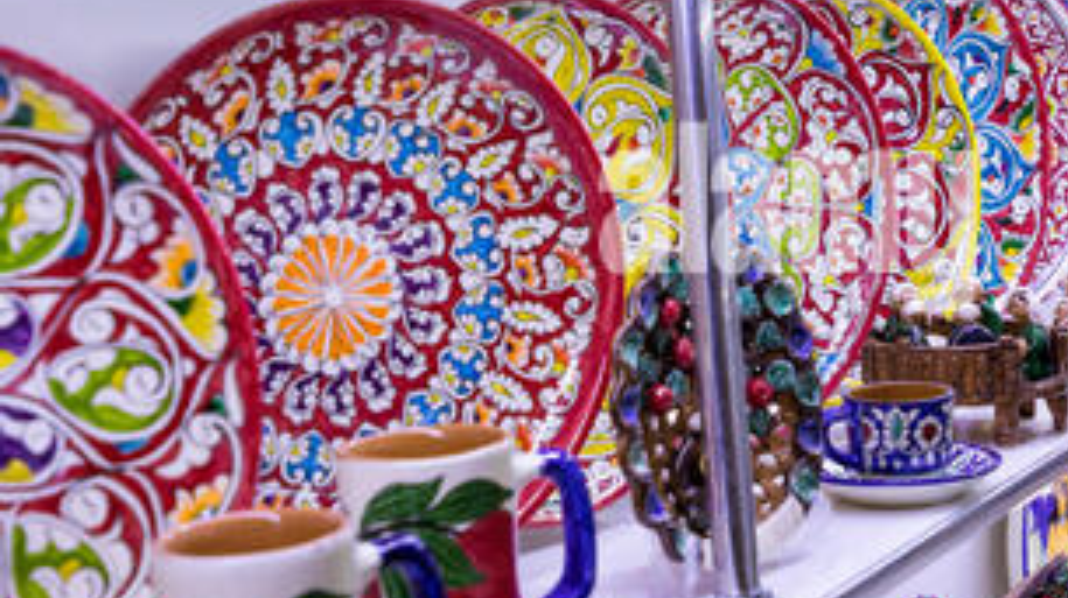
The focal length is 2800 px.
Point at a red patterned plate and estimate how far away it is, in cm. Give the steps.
Location: (400, 225)
Edge pixels: (253, 15), (548, 491)
Span in the image = √((548 - 253)² + (491 - 15)²) = 560 px
Actual span ≈ 29.5 cm
Distance = focal length × actual span / span in the image = 2800 × 29.5 / 560 = 147.5 cm
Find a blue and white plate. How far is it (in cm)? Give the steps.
Location: (912, 484)
Edge pixels: (828, 491), (999, 466)
Span in the image = √((999 - 828)² + (491 - 466)²) = 173 px
Actual span ≈ 9.7 cm
Distance = focal length × actual span / span in the image = 2800 × 9.7 / 173 = 157.0 cm
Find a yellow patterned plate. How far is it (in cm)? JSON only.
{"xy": [912, 127], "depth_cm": 193.1}
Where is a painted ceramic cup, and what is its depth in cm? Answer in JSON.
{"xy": [467, 554], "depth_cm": 128.5}
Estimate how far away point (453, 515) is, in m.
1.280
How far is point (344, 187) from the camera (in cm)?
146.1
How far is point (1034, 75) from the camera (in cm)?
208.5
